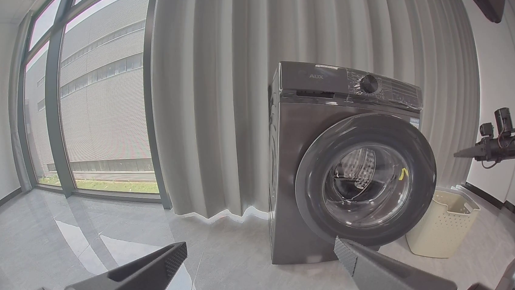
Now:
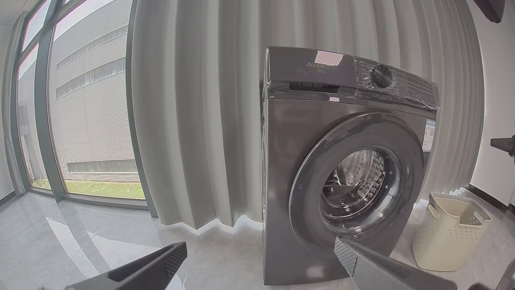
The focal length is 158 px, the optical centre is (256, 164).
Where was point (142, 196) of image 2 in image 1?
[154, 190]
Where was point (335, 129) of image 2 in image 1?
[331, 126]
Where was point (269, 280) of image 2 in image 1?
[277, 260]
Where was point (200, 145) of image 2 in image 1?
[214, 141]
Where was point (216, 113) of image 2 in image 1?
[230, 113]
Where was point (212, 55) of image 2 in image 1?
[226, 61]
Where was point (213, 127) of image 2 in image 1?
[227, 125]
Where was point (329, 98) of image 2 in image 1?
[327, 102]
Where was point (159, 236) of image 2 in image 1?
[170, 227]
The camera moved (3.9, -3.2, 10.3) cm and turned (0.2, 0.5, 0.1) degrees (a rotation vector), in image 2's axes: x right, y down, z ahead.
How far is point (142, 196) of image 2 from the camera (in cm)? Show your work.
Match in image 1: (154, 190)
Lens distortion: too large to triangulate
Depth ~ 113.5 cm
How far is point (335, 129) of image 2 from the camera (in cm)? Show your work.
Match in image 1: (331, 126)
Lens distortion: too large to triangulate
Depth ~ 35.3 cm
